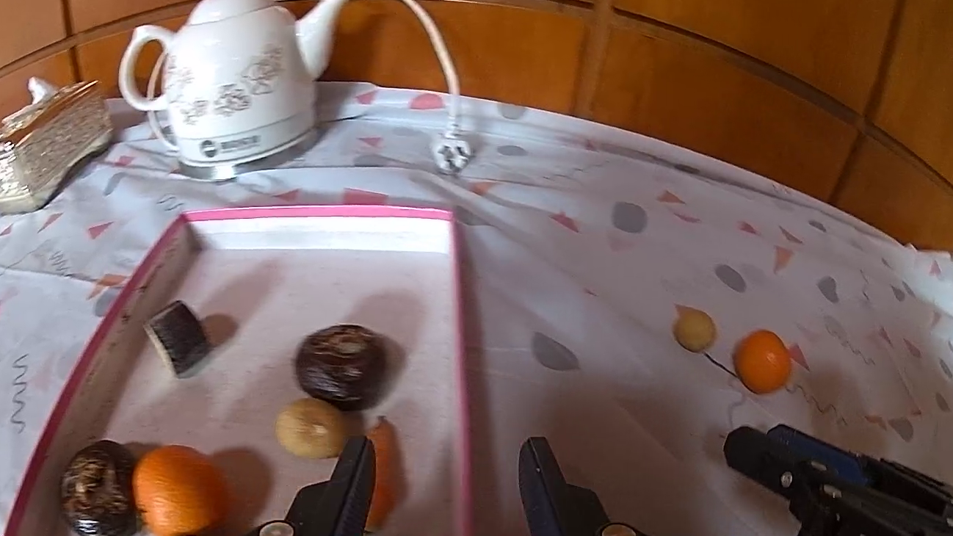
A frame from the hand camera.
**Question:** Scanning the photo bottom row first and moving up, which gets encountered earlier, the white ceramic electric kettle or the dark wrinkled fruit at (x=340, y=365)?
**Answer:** the dark wrinkled fruit

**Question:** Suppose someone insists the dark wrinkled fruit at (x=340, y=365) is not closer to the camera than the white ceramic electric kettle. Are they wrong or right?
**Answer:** wrong

